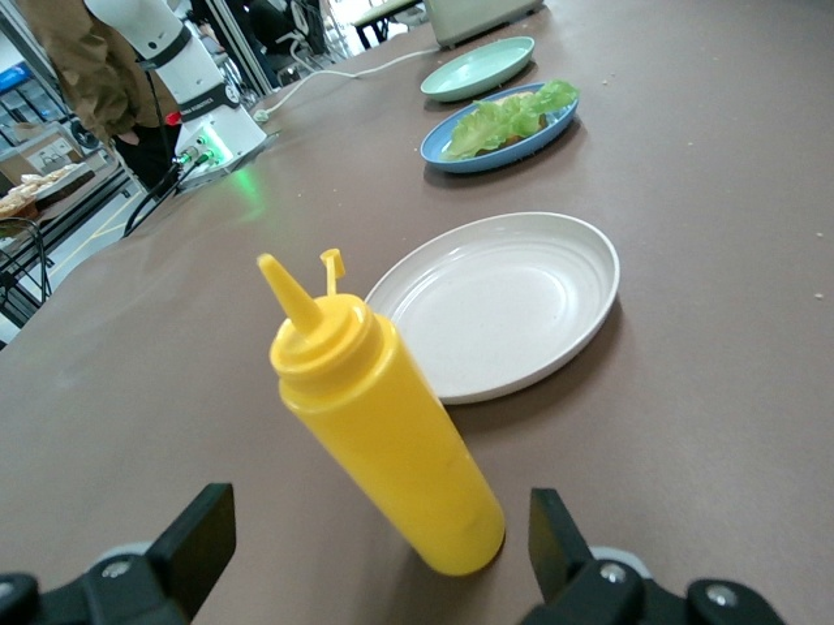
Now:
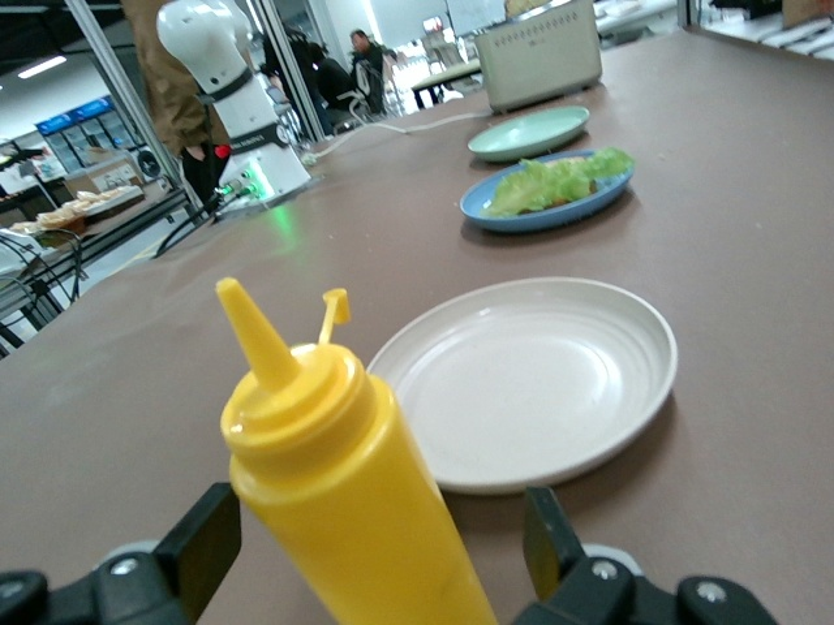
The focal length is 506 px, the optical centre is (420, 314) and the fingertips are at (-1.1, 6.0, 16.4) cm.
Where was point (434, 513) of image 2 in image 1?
[435, 411]
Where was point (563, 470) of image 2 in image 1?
[533, 375]
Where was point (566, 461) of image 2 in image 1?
[535, 368]
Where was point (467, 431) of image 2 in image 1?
[451, 355]
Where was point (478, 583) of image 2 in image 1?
[474, 461]
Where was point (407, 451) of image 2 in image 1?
[409, 367]
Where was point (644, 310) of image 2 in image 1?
[592, 234]
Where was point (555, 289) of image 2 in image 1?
[516, 223]
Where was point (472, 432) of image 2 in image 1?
[455, 356]
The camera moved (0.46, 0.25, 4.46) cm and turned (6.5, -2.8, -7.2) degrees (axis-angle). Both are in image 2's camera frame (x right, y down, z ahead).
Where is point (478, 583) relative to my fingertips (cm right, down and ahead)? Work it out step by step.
Same point in image 1: (474, 461)
Lens distortion: small
With the camera's turn undone = (474, 461) rotated by (-6.5, 2.8, 7.2) degrees = (478, 534)
Disparity in y = 534 − 583 = -49 px
Pixels from centre = 534 − 314 = 220 px
Depth = (focal length × move down − pixels from centre × move ahead) ÷ disparity = (506 × 0.25 − 220 × 4.46) ÷ (-49) = (126.5 − 981.2) ÷ (-49) = -854.7 ÷ (-49) = 17.4 cm
Right of the camera = (x − centre x) × depth ÷ focal length = (478 − 420) × 17.4 ÷ 506 = 2.0 cm
Down from the camera = (y − centre y) × depth ÷ focal length = (583 − 314) × 17.4 ÷ 506 = 9.3 cm
Offset = (right, down, depth) − fingertips = (2.0, 9.3, 17.4) − (-1.1, 6.0, 16.4) = (3.1, 3.3, 1.0) cm
Between the fingers? no
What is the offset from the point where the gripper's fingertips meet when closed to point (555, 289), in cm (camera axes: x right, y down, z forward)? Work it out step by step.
Same point in image 1: (516, 223)
Lens distortion: small
With the camera's turn undone = (516, 223) rotated by (-6.5, 2.8, 7.2) degrees = (548, 295)
Disparity in x = 548 − 555 = -7 px, too small to triangulate
Estimated depth ≈ 38.0 cm
Right of the camera = (x − centre x) × depth ÷ focal length = (555 − 420) × 38.0 ÷ 506 = 10.1 cm
Down from the camera = (y − centre y) × depth ÷ focal length = (289 − 314) × 38.0 ÷ 506 = -1.9 cm
Offset = (right, down, depth) − fingertips = (10.1, -1.9, 38.0) − (-1.1, 6.0, 16.4) = (11.2, -7.9, 21.6) cm
Between the fingers? no
